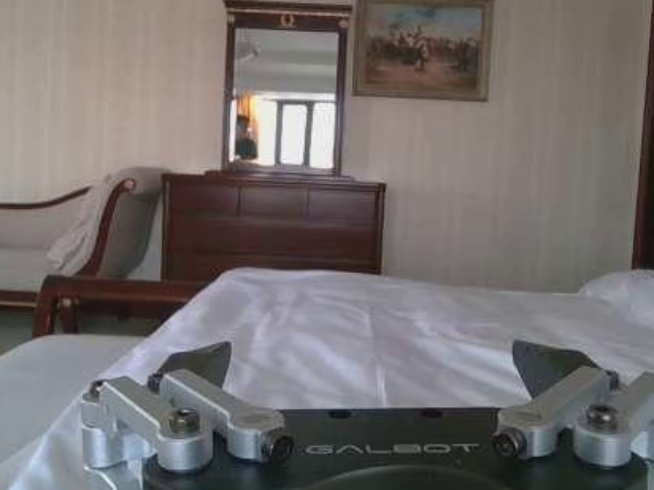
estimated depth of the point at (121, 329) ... 139 inches
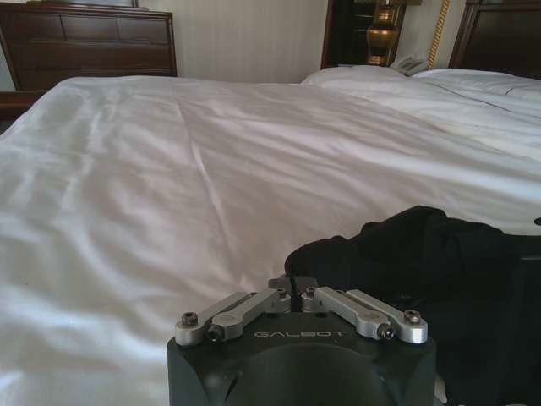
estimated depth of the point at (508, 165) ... 28 inches
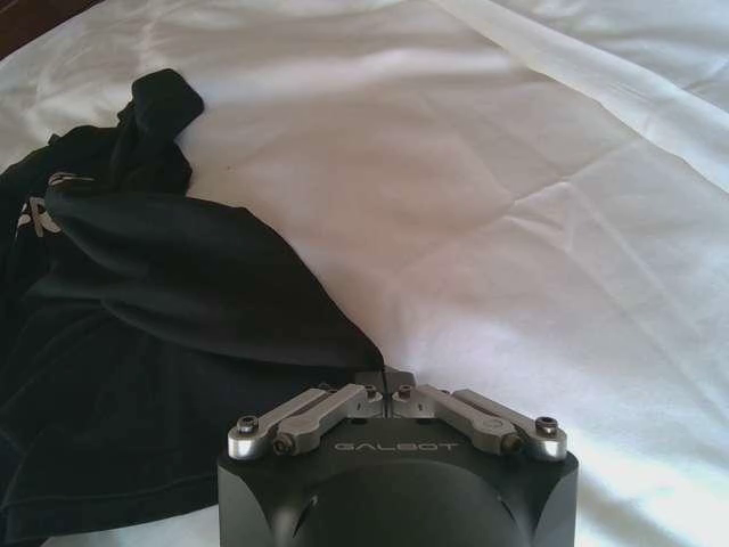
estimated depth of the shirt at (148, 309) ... 13 inches
